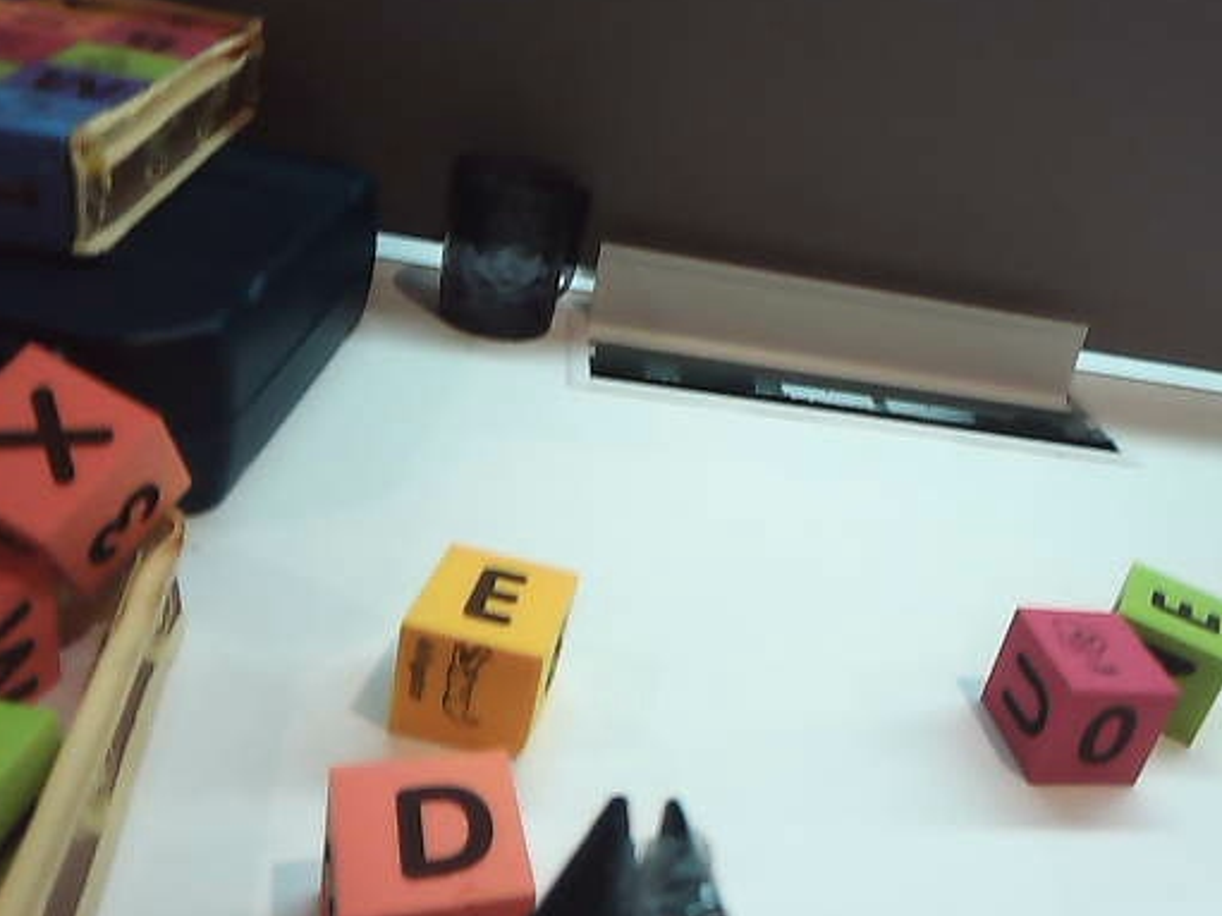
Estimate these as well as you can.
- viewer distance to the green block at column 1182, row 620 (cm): 49
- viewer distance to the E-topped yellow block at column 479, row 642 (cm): 37
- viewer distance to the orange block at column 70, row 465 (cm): 34
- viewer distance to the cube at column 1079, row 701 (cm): 43
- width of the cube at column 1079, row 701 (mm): 79
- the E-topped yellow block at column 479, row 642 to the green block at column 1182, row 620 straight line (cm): 31
